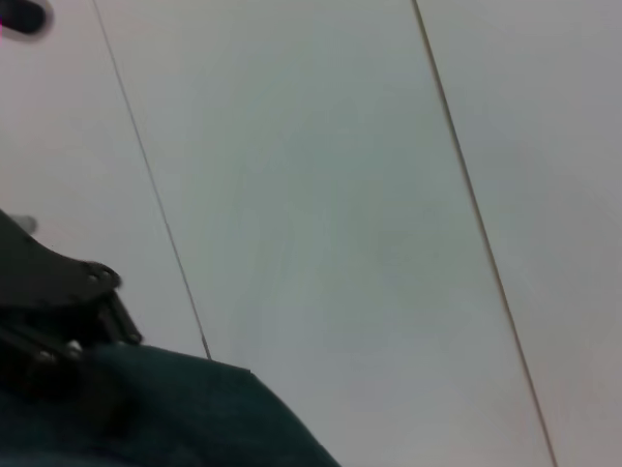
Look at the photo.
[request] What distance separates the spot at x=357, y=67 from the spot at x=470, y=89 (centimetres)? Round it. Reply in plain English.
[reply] A straight line from the spot at x=357, y=67 to the spot at x=470, y=89 would be 9 centimetres long.
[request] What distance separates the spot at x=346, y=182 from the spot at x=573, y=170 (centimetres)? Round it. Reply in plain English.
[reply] A straight line from the spot at x=346, y=182 to the spot at x=573, y=170 would be 17 centimetres long.
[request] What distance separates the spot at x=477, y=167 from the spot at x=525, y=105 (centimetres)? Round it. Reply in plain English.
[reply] A straight line from the spot at x=477, y=167 to the spot at x=525, y=105 would be 5 centimetres long.
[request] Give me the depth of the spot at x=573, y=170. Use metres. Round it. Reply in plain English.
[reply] In this image, the depth of the spot at x=573, y=170 is roughly 0.38 metres.
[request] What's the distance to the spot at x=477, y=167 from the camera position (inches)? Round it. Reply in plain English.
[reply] The z-distance from the camera to the spot at x=477, y=167 is 16 inches.
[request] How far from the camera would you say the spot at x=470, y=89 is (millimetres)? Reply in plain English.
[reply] The distance between the lens and the spot at x=470, y=89 is 402 millimetres.
